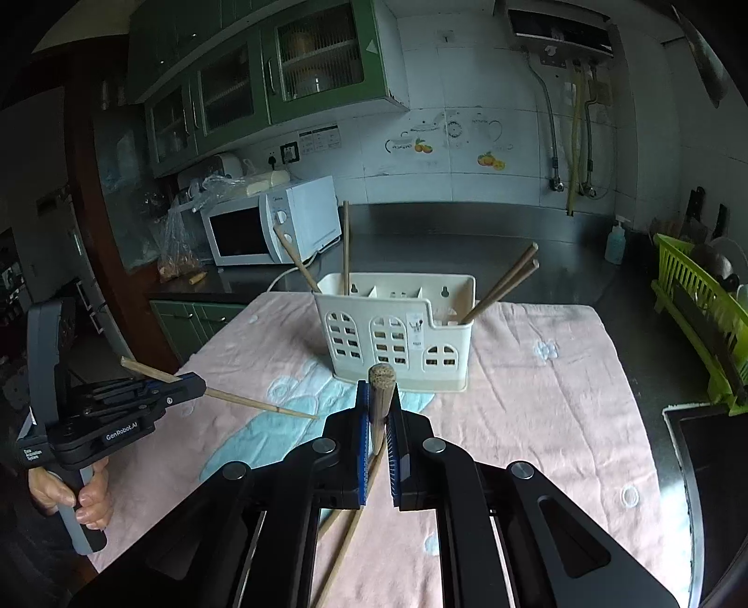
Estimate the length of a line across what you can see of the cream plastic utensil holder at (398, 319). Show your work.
Actual size: about 18.8 cm
Edge pixels: (322, 330), (470, 334)
Apparent size = sqrt((470 - 322)^2 + (334 - 330)^2) = 148 px
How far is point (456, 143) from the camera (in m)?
0.851
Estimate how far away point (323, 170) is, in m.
1.043
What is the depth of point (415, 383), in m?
0.375
